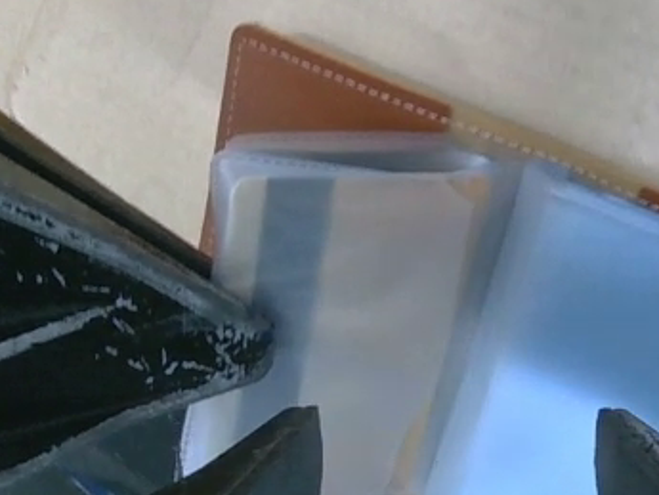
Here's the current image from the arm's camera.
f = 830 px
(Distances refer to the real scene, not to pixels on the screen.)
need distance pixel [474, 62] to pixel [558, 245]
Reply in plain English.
The estimated distance from pixel [558, 245] to pixel [474, 62] is 1.7 inches.

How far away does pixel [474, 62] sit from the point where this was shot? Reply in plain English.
The depth of pixel [474, 62] is 7.0 inches.

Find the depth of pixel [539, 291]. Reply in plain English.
From the lens, pixel [539, 291] is about 6.7 inches away.

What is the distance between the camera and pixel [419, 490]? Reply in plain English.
The range from the camera to pixel [419, 490] is 7.8 inches.

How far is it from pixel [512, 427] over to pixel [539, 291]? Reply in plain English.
Pixel [512, 427] and pixel [539, 291] sit about 1.3 inches from each other.

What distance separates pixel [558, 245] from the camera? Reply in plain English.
From the lens, pixel [558, 245] is about 6.5 inches away.

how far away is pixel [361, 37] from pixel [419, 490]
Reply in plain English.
The 3D distance between pixel [419, 490] and pixel [361, 37] comes to 4.2 inches.

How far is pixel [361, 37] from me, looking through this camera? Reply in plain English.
Looking through the camera, pixel [361, 37] is about 7.6 inches away.

